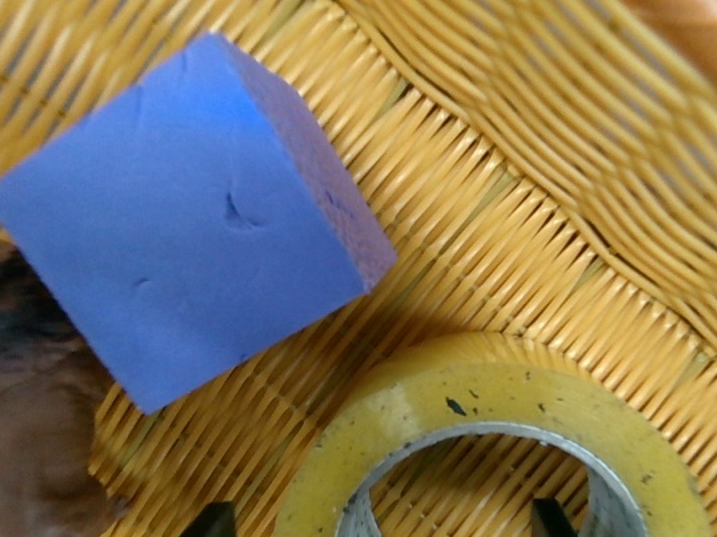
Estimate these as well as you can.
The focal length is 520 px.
sideways offset the tape vs gripper
(1) 2.3cm to the right (2) 2.3cm to the left
(1) 2.3cm to the right
How much should the claw move across and up or down to aim at the purple block?
(1) 3.5cm to the left; 8.6cm up (2) 3.5cm to the right; 8.6cm up (3) 3.5cm to the right; 8.6cm down (4) 3.5cm to the left; 8.6cm down
(1) 3.5cm to the left; 8.6cm up
